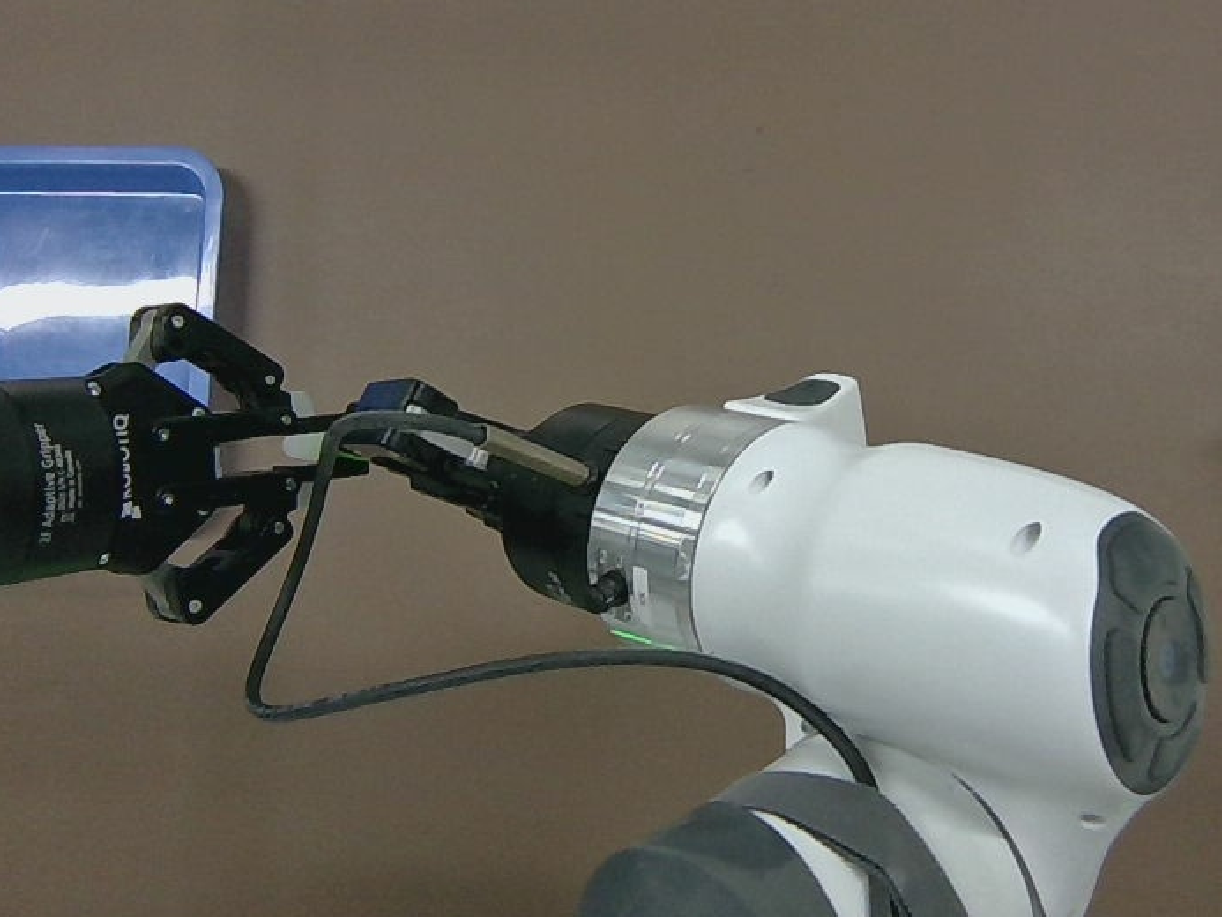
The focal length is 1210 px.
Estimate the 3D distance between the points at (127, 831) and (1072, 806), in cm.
73.9
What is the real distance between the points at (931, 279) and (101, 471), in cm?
59.2
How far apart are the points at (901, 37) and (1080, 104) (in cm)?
14.5
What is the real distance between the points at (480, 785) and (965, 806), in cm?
57.5
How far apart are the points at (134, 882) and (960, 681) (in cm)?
74.1
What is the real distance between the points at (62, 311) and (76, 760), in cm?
31.6
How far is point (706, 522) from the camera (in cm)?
36.9
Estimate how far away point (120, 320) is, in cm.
87.7
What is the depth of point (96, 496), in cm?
43.8
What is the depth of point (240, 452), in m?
0.858
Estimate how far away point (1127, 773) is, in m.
0.304
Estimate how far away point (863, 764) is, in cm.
34.6
